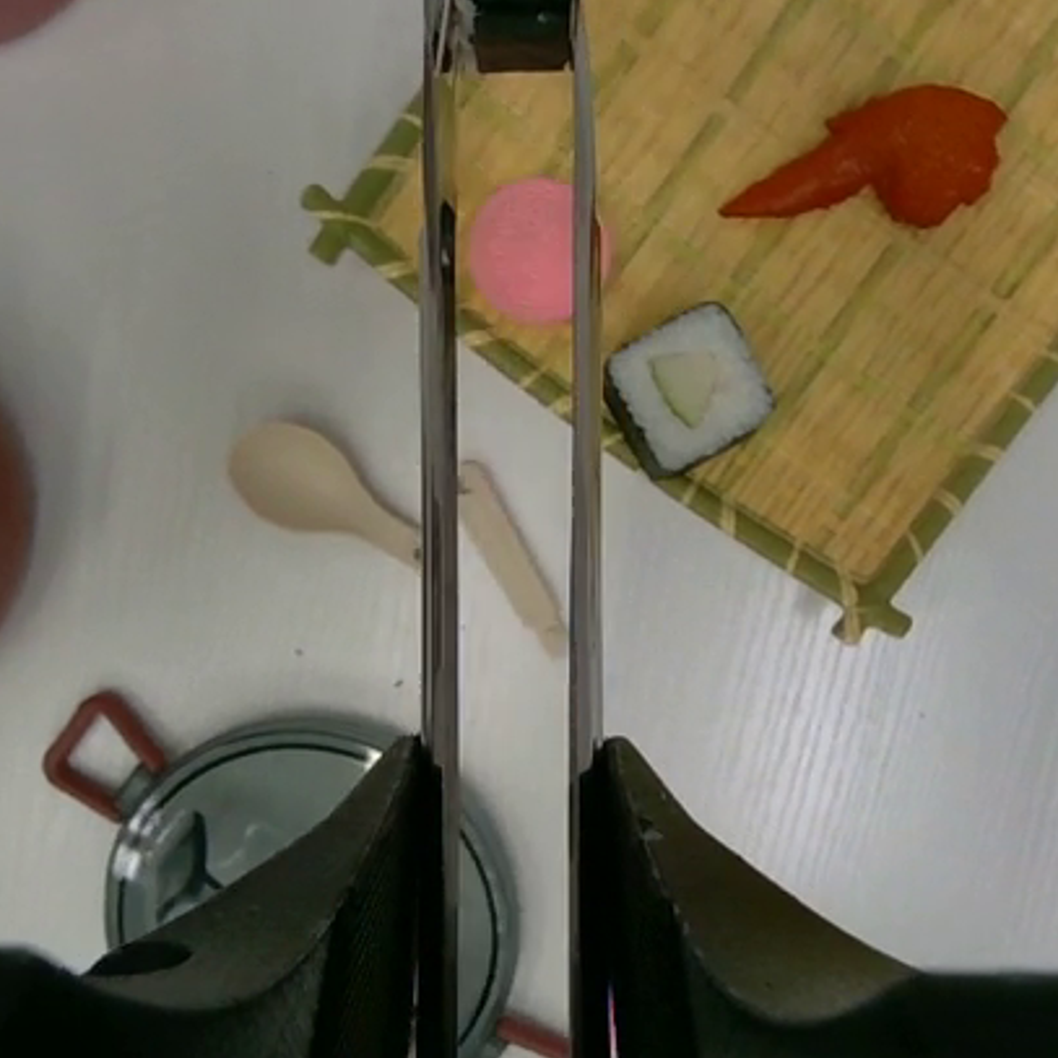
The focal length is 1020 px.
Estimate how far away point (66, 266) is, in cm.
33.7
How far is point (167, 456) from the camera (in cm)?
34.3
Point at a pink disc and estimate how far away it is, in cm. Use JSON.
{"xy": [523, 224], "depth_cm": 31.1}
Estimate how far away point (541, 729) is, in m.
0.347
